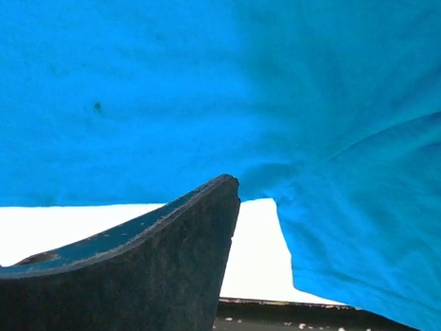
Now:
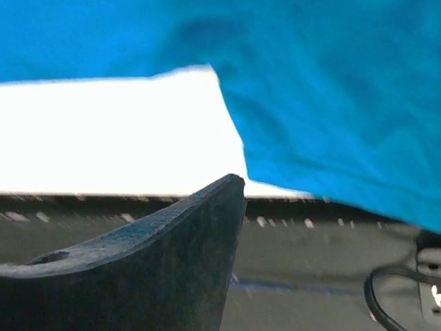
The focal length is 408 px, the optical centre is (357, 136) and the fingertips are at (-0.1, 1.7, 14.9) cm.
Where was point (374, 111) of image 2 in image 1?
[393, 235]
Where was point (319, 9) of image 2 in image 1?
[350, 159]
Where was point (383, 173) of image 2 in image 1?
[402, 287]
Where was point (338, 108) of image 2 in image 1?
[365, 232]
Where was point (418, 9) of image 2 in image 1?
[422, 162]
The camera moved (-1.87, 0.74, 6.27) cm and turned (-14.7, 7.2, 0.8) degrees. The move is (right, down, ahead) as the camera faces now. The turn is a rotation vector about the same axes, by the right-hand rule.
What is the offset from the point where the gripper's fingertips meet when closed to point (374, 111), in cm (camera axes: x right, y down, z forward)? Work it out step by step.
Same point in image 1: (393, 235)
Lens distortion: small
Corrected for the turn = (393, 235) rotated by (14.7, -7.2, -0.8) degrees = (342, 128)
Disparity in x = 342 − 374 = -32 px
Pixels from centre = 342 − 357 = -15 px
Depth = (focal length × move right − pixels from centre × move ahead) ÷ disparity = (408 × (-1.87) − (-15) × 6.27) ÷ (-32) = (-762.96 − (-94.05)) ÷ (-32) = -668.91 ÷ (-32) = 20.9 cm
Right of the camera = (x − centre x) × depth ÷ focal length = (374 − 357) × 20.9 ÷ 408 = 0.9 cm
Down from the camera = (y − centre y) × depth ÷ focal length = (111 − 136) × 20.9 ÷ 408 = -1.3 cm
Offset = (right, down, depth) − fingertips = (0.9, -1.3, 20.9) − (-0.1, 1.7, 14.9) = (1.0, -3.0, 6.0) cm
Between the fingers? no
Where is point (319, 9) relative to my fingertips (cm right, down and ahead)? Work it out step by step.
Same point in image 1: (350, 159)
Lens distortion: small
Corrected for the turn = (350, 159) rotated by (14.7, -7.2, -0.8) degrees = (297, 53)
Disparity in y = 53 − 9 = 44 px
Pixels from centre = 53 − 136 = -83 px
Depth = (focal length × move down − pixels from centre × move ahead) ÷ disparity = (408 × 0.74 − (-83) × 6.27) ÷ 44 = (301.92 − (-520.41)) ÷ 44 = 822.33 ÷ 44 = 18.7 cm
Right of the camera = (x − centre x) × depth ÷ focal length = (319 − 357) × 18.7 ÷ 408 = -1.7 cm
Down from the camera = (y − centre y) × depth ÷ focal length = (9 − 136) × 18.7 ÷ 408 = -5.8 cm
Offset = (right, down, depth) − fingertips = (-1.7, -5.8, 18.7) − (-0.1, 1.7, 14.9) = (-1.6, -7.5, 3.8) cm
Between the fingers? no
